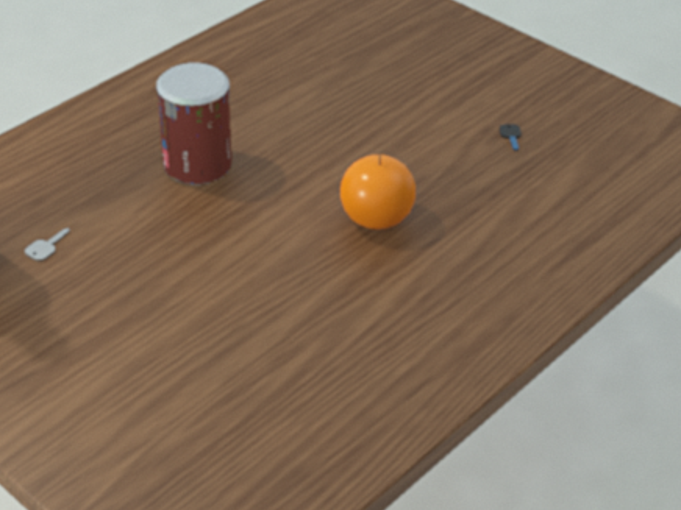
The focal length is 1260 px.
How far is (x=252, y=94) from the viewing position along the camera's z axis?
147.2 centimetres

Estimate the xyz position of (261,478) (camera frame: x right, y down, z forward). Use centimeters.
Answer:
(-6.6, 18.7, 105.2)

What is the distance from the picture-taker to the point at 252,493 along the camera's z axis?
1.040 meters

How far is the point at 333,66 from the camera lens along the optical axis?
59.89 inches

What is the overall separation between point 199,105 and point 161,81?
0.053 m

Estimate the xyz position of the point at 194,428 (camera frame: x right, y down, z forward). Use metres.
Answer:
(-0.127, 0.150, 1.091)

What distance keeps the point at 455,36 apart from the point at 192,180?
43.1cm

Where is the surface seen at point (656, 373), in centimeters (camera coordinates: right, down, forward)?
(50.4, 18.9, 202.1)

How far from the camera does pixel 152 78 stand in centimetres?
149.1

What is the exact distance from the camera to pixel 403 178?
1261 millimetres

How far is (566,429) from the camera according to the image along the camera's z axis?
192.7 cm

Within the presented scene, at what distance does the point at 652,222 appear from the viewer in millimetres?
1319

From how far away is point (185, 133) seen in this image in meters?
1.293

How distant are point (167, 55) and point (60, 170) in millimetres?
249

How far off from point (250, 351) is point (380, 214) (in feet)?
0.662

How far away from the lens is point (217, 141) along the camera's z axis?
131.2cm
